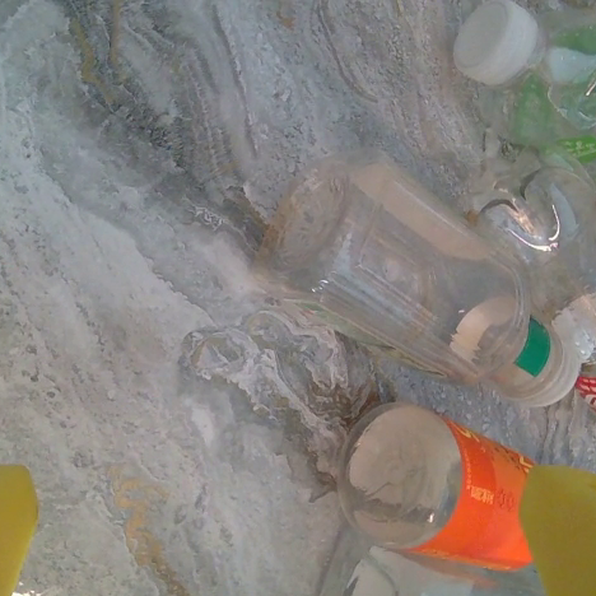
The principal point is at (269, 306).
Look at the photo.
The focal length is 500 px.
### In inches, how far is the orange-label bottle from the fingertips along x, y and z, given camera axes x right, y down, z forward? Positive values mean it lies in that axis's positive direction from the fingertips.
[3.3, 2.2, 4.1]

